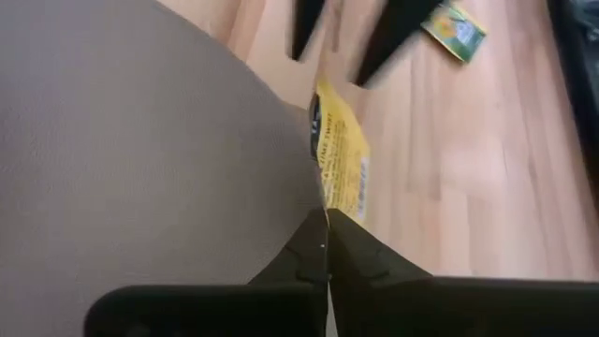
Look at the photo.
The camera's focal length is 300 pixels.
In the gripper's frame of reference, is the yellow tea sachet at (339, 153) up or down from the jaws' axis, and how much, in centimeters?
You need 1.9 centimeters up.
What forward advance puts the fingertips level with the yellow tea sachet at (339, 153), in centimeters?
I'd say 2.1 centimeters.
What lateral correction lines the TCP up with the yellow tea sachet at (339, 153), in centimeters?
Probably 0.6 centimeters to the right.
